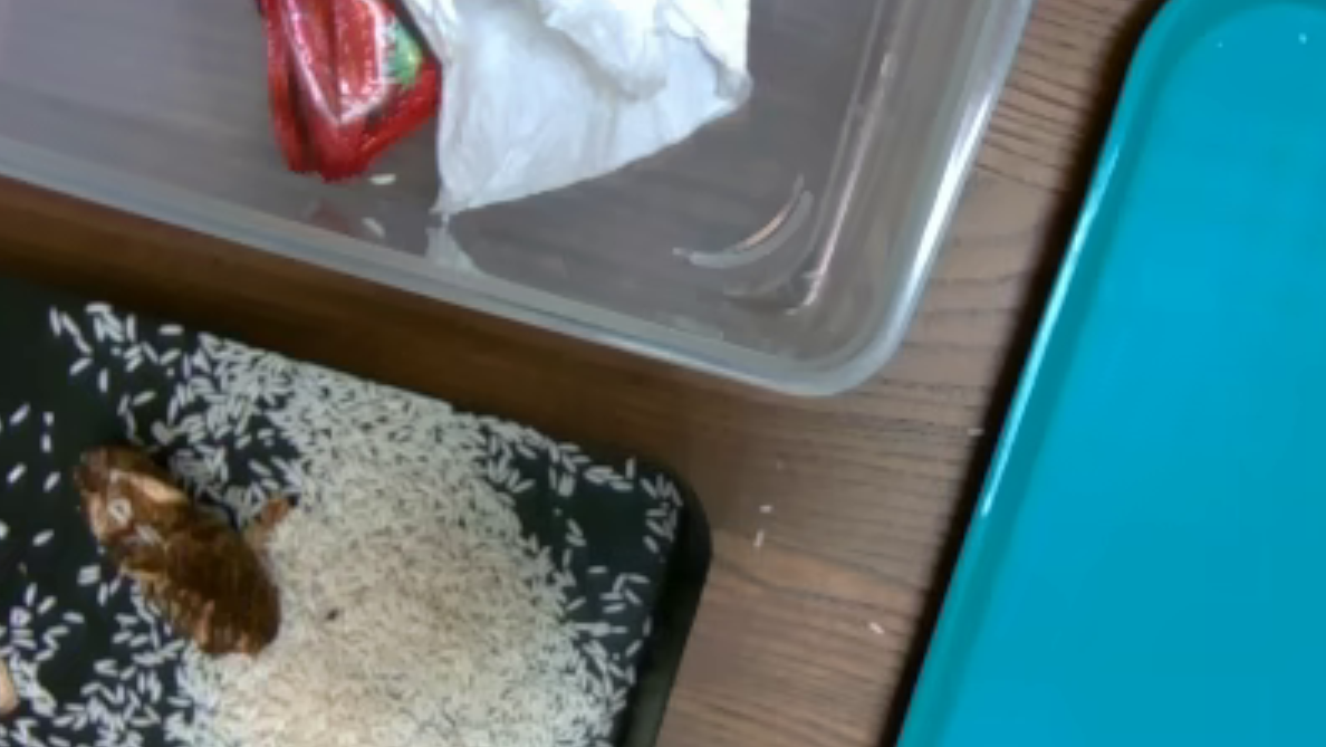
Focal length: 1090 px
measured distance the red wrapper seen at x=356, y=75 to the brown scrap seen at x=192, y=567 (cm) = 14.2
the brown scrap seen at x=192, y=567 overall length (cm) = 7.4
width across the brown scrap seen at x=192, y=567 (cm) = 2.8
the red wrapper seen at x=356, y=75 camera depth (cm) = 27.6
